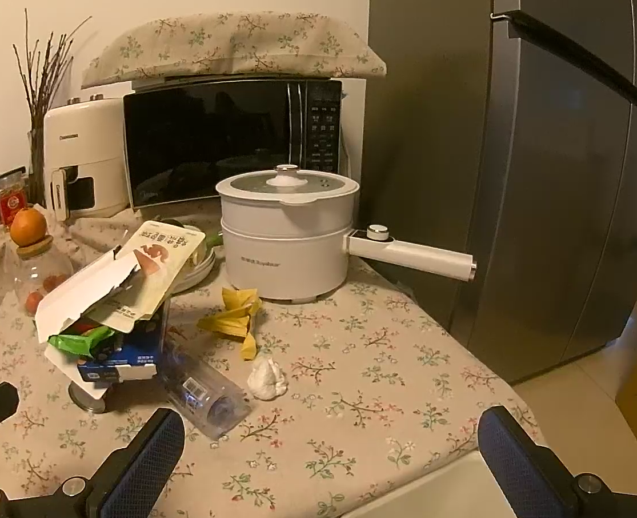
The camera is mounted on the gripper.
**Question:** Is the surface at (84, 280) or is the white pot located at (288, 234) the farther one from the camera?
**Answer:** the white pot located at (288, 234)

